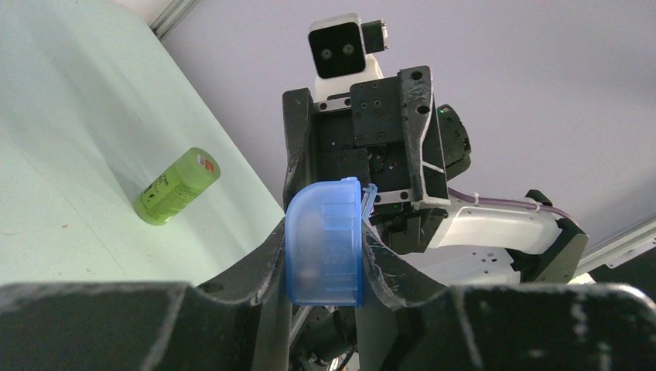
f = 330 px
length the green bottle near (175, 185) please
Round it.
12cm

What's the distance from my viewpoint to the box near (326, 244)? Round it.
10cm

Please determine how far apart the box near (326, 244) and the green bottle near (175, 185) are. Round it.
35cm

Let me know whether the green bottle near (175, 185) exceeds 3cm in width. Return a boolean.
true

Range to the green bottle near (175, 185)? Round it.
40cm

